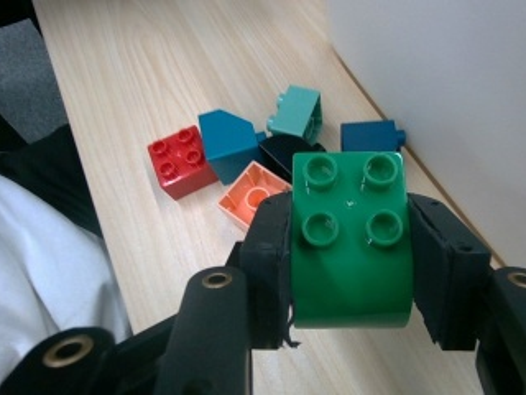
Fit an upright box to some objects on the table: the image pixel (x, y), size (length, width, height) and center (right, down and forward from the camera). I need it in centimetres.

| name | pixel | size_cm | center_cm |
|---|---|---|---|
| blue toy block | [230, 142] | [3.4, 3.2, 3.1] | [-1.3, -2.8, 21.2] |
| red toy block | [179, 163] | [3.4, 3.0, 2.3] | [-4.5, -1.9, 22.1] |

